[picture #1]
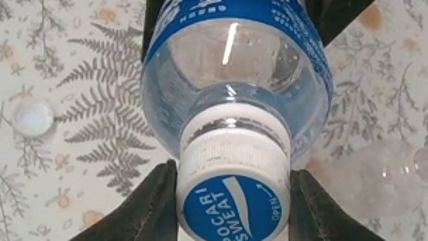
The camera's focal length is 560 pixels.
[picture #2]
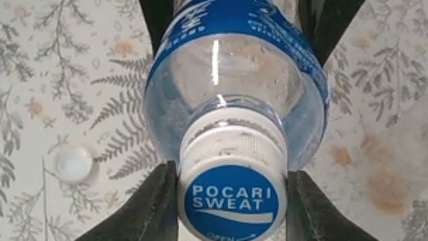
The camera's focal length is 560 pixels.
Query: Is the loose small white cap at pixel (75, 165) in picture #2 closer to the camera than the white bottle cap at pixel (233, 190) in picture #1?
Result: No.
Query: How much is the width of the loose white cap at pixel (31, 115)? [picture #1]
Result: 1.2 inches.
